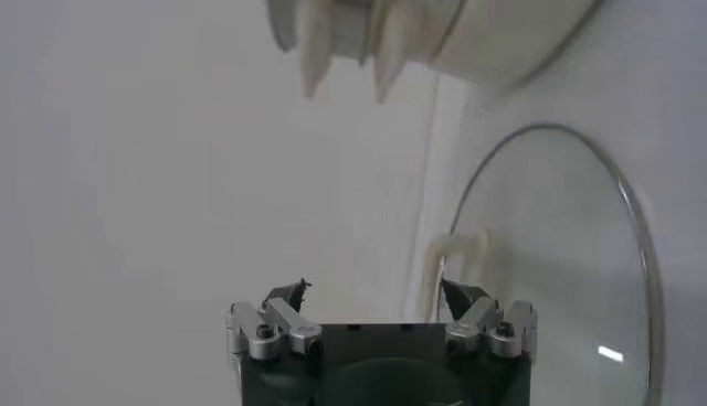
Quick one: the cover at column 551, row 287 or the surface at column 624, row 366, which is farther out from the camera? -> The cover at column 551, row 287.
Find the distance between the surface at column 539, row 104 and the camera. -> Approximately 29.5 cm.
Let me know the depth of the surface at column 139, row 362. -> Approximately 55.5 cm.
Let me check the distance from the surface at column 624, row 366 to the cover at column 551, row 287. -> Approximately 7.6 cm.
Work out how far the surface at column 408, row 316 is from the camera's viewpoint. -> Approximately 57.1 cm.
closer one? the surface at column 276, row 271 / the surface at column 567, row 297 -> The surface at column 567, row 297.
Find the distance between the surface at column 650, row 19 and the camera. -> Approximately 20.1 cm.
